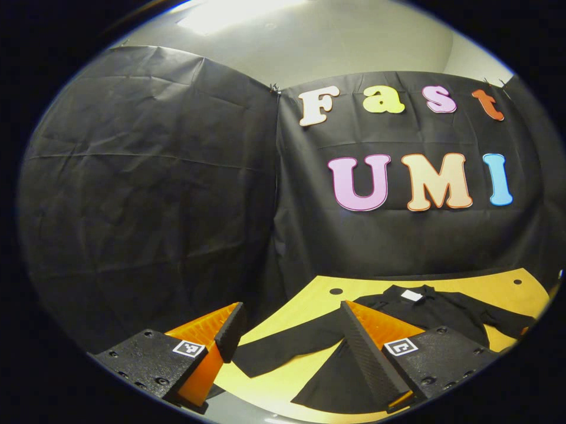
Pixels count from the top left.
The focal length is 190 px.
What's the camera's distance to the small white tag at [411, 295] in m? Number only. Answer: 0.463
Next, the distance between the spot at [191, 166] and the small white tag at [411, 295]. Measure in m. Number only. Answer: 0.933
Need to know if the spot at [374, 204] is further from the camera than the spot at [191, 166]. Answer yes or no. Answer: Yes
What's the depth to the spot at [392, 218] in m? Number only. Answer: 0.729
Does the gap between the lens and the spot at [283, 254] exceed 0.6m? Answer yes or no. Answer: Yes
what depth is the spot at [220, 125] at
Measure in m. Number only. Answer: 0.712
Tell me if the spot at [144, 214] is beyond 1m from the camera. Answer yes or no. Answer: No
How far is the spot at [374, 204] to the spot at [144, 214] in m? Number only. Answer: 0.891
